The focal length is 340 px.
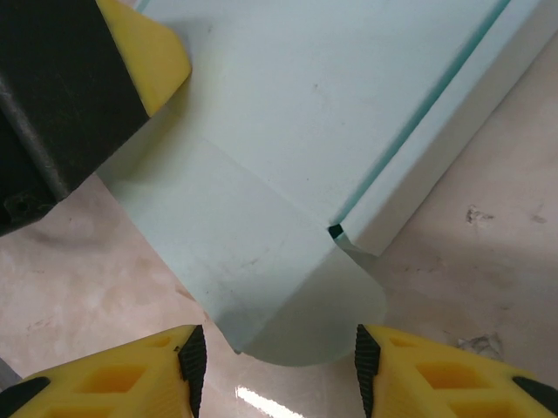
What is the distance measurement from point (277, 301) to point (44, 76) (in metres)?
0.09

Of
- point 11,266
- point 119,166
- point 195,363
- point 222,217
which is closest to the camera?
point 195,363

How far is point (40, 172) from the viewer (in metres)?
0.09

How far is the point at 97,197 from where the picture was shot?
209 mm

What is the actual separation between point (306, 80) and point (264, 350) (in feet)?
0.26

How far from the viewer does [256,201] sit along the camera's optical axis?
10.2 cm

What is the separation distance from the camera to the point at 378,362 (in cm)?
7.5

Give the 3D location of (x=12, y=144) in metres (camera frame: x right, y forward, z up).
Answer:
(-0.071, 0.090, 0.018)

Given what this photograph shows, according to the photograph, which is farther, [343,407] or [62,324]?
[62,324]

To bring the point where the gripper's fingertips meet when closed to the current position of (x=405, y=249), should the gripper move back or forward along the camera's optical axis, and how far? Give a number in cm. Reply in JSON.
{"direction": "forward", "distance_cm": 2.4}

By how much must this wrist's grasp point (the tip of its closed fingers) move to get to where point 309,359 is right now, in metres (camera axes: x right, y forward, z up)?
(0.008, 0.004, -0.007)

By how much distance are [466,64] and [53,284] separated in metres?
0.24

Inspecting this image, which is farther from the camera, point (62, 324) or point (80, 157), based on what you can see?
point (62, 324)

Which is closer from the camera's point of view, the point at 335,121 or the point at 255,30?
the point at 335,121

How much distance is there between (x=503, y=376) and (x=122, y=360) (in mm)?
75

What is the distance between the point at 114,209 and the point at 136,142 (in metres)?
0.08

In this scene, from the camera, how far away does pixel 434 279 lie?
111 mm

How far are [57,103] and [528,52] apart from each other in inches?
5.31

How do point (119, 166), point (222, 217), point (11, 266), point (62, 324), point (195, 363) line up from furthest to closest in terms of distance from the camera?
point (11, 266)
point (62, 324)
point (119, 166)
point (222, 217)
point (195, 363)

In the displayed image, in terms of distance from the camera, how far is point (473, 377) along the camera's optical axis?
0.07 meters

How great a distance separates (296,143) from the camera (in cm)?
10.0

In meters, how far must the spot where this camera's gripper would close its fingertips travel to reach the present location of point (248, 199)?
0.04

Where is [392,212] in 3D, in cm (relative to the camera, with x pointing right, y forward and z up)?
(3.2, 9.8, 0.0)

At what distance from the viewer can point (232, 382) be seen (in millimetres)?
137

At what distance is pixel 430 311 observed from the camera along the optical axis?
0.360 feet

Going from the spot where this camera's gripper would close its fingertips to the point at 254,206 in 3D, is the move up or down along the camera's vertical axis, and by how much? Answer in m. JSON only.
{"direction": "up", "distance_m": 0.037}

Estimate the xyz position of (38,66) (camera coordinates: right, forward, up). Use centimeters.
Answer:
(-6.2, 8.7, 3.8)
